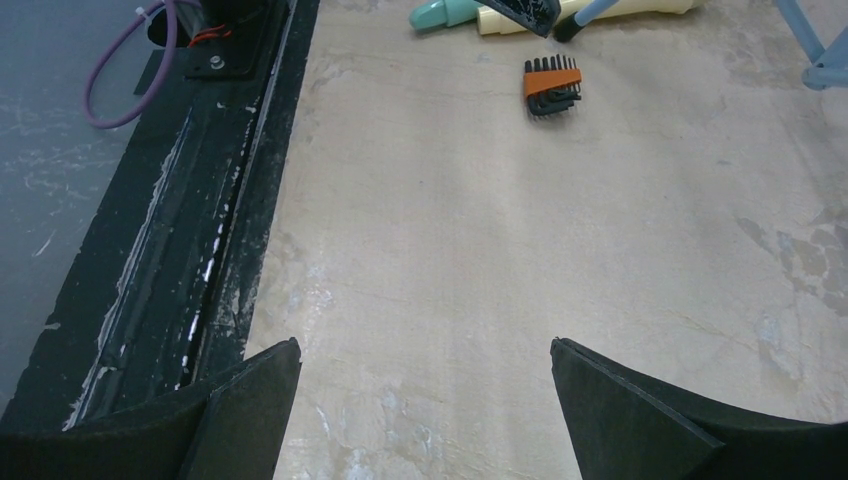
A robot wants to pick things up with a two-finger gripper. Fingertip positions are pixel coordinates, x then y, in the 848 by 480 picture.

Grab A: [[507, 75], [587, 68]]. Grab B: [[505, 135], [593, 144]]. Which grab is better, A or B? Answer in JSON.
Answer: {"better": "A", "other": "misses"}

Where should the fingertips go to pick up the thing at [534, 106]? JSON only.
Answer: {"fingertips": [[511, 90], [588, 90]]}

